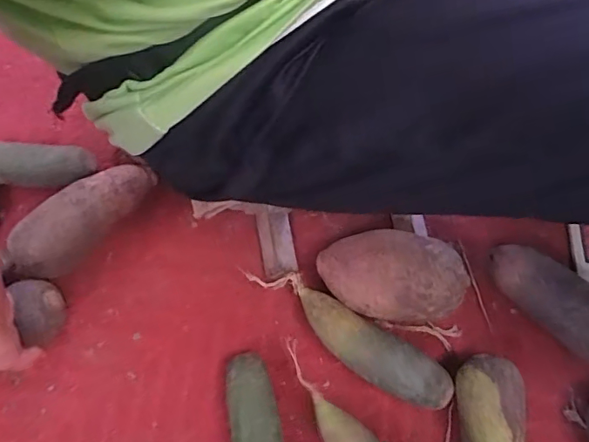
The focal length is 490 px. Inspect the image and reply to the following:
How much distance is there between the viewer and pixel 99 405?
558 millimetres

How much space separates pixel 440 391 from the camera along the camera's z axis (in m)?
0.479

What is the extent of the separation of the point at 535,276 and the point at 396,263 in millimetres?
154

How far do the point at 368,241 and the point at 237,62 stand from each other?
0.293 m

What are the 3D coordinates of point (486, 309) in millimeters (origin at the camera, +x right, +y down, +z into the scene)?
(227, 104, 550)

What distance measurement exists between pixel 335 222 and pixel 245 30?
1.204ft

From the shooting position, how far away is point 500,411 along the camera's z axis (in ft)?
1.474

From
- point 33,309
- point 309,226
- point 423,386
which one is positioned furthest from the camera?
point 309,226

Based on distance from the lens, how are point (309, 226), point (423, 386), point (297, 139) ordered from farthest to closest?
1. point (309, 226)
2. point (423, 386)
3. point (297, 139)

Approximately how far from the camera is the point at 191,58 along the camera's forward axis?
275 millimetres

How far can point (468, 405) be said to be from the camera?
0.462 m

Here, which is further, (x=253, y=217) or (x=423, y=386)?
(x=253, y=217)

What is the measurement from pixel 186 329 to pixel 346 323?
0.640 ft

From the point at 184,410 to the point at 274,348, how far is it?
0.393 feet

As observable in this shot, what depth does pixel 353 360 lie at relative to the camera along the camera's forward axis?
0.507 metres

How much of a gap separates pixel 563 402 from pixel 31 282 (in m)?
0.591

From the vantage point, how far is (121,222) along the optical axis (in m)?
0.643

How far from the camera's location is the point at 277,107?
27.0 cm

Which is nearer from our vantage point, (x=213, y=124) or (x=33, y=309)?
(x=213, y=124)

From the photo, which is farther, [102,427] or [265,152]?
[102,427]

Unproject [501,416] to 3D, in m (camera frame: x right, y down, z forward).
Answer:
(0.203, 0.191, 0.447)

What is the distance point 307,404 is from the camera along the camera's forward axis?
1.756 ft

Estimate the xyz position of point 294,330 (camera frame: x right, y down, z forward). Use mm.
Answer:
(1, 129, 567)
